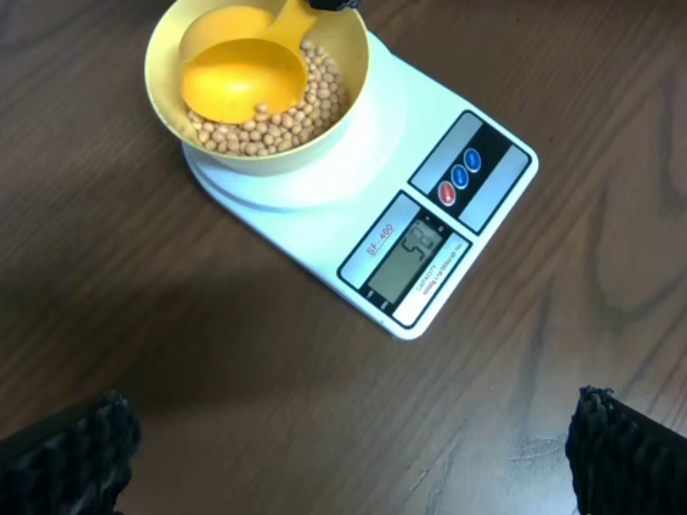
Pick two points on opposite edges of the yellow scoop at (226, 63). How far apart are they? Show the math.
Real size ≈ 6.2 cm
Edge pixels: (183, 66), (302, 59)
Size in pixels = sqrt((302 - 183)^2 + (66 - 59)^2) = 119 px
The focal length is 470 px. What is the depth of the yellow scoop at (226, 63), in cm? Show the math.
Depth = focal length * real size / size in pixels = 470 * 6.2 / 119 = 24.5 cm
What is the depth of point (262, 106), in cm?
26.1
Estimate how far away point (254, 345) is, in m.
0.28
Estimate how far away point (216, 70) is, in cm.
24.8
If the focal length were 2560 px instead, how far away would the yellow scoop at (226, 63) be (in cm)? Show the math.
Depth = focal length * real size / size in pixels = 2560 * 6.2 / 119 = 133.4 cm
